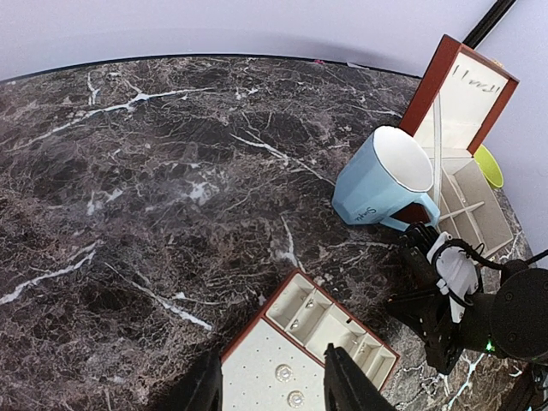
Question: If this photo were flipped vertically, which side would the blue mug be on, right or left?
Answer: Right

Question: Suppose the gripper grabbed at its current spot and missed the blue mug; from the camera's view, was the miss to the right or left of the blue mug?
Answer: Left

